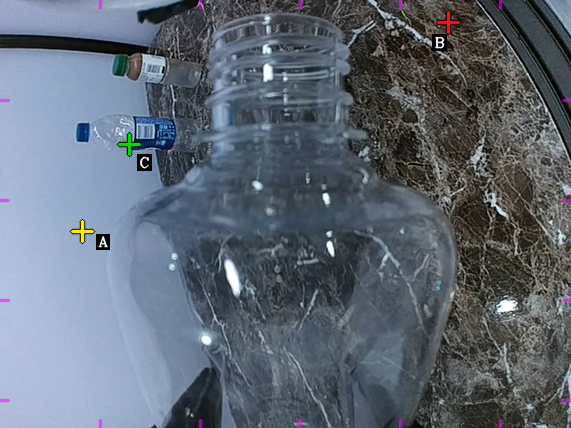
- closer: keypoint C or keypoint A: Keypoint C
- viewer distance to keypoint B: 23 centimetres
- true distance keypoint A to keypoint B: 73 centimetres
